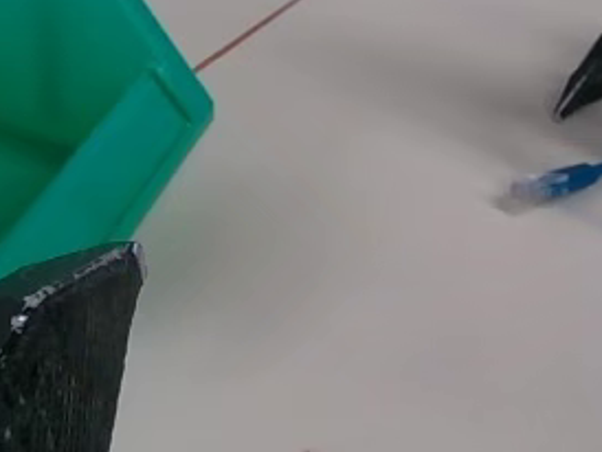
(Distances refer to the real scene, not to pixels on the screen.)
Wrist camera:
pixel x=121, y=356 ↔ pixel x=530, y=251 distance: 244 millimeters
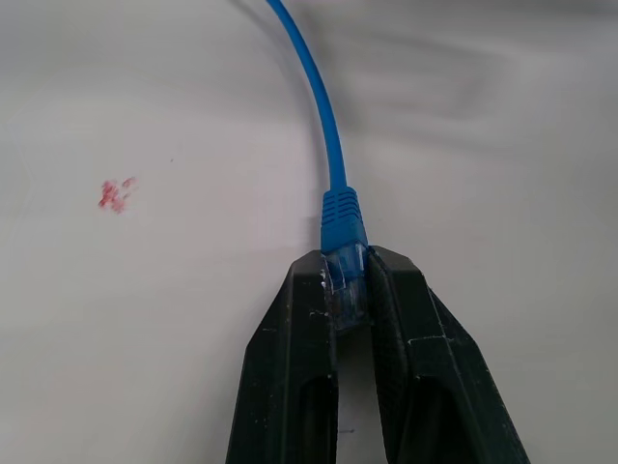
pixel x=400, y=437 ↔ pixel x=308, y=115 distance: 105 millimeters
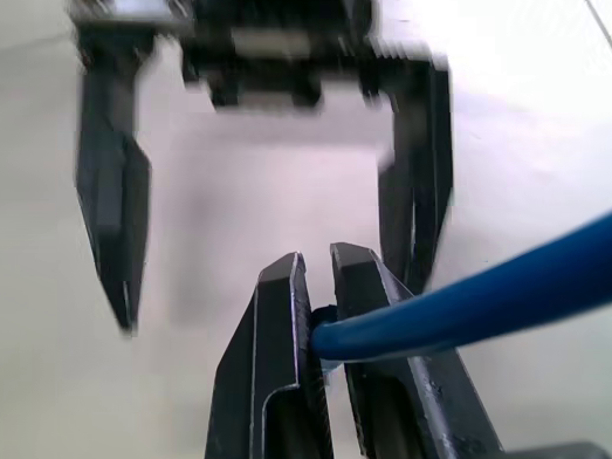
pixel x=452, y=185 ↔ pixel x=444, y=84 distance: 32 millimeters
